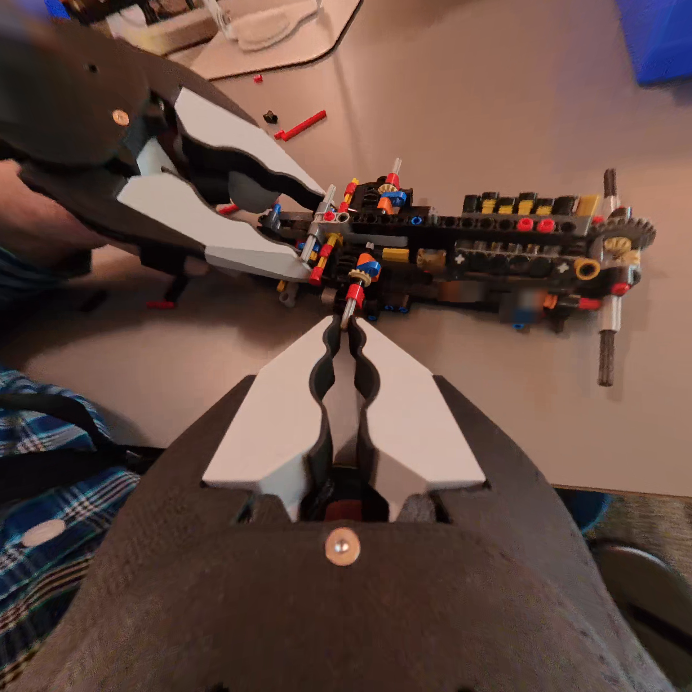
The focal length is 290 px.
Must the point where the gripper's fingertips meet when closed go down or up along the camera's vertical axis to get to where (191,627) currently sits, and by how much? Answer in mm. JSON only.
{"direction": "down", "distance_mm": 54}

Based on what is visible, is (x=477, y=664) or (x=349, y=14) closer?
(x=477, y=664)

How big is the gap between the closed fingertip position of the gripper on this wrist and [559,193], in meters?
0.15

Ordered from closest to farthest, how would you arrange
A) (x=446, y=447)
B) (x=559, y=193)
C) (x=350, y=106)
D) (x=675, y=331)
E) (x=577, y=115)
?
(x=446, y=447) < (x=675, y=331) < (x=559, y=193) < (x=577, y=115) < (x=350, y=106)

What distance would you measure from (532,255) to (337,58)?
34.9 centimetres

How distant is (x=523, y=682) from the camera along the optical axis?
37 millimetres

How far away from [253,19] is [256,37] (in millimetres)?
72

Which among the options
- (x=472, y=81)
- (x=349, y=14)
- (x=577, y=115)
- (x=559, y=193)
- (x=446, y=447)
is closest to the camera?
(x=446, y=447)

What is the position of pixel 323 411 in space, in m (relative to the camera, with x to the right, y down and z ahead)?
(-0.006, 0.018, 0.081)

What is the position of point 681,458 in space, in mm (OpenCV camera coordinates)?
(126, 42, 109)

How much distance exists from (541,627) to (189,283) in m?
0.25

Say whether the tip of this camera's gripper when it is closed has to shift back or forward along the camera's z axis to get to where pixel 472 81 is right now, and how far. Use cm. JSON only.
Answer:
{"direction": "forward", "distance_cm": 8.7}

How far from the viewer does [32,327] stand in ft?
0.80

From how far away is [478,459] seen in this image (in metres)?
0.07

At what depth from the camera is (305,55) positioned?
0.33 metres

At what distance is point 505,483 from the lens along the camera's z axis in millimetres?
64

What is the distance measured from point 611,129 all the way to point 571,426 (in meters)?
0.20

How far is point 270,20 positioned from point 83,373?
495mm

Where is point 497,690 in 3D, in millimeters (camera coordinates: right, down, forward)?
(19, 43, 36)

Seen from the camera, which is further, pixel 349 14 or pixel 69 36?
pixel 349 14

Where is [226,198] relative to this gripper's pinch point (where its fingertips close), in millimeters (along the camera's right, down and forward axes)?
(-73, -75, 23)

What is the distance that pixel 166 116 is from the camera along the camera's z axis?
6.00 inches

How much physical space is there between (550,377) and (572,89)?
0.22 meters

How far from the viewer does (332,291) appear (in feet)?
0.53

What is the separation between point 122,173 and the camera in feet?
0.46

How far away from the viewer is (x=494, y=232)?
0.13 meters

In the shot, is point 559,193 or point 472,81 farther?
point 472,81
